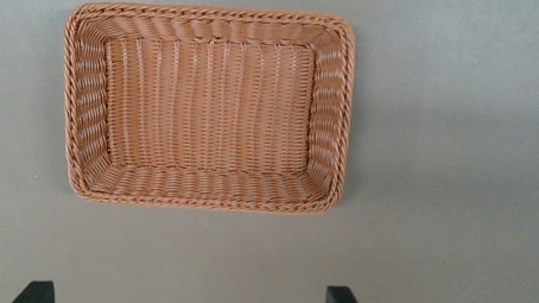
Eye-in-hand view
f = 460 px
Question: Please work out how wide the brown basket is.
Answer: About 24.3 centimeters.

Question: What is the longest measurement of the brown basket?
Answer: About 34.4 centimeters.

